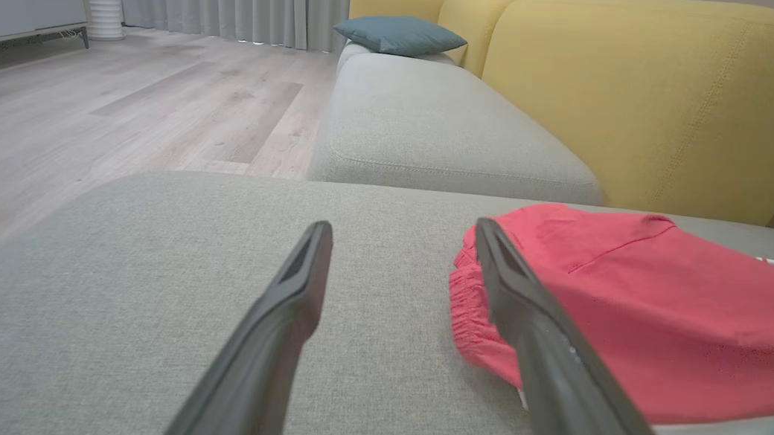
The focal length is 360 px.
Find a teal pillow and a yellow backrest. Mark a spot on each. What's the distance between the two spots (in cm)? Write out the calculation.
Teal pillow: at (399, 36), depth ≈ 160.4 cm
Yellow backrest: at (684, 89), depth ≈ 59.2 cm
Gap across the image ≈ 72.5 cm
Depth gap = 160.4 - 59.2 = 101.2 cm
Total distance = sqrt(gap across the image^2 + depth gap^2) = sqrt(72.5^2 + 101.2^2) = 124.5 cm
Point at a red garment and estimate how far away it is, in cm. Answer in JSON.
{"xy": [730, 340], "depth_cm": 21.1}
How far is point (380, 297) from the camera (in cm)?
27.8
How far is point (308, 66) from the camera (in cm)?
281.2
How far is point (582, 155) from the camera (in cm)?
82.5
